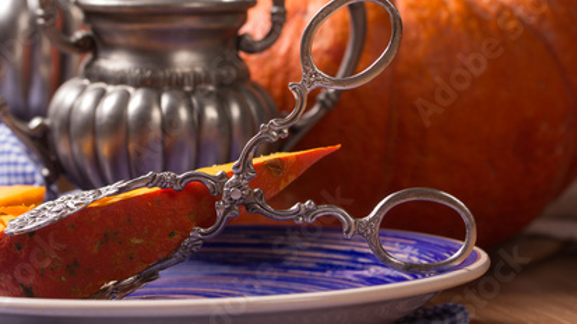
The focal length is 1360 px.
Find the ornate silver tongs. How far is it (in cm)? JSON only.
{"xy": [247, 172], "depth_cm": 52.8}
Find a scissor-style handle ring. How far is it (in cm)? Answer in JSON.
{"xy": [408, 196], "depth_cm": 52.1}
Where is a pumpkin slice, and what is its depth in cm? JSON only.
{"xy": [78, 233], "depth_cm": 53.4}
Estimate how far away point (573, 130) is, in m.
0.754
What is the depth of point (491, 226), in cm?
74.6
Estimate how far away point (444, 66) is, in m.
0.719
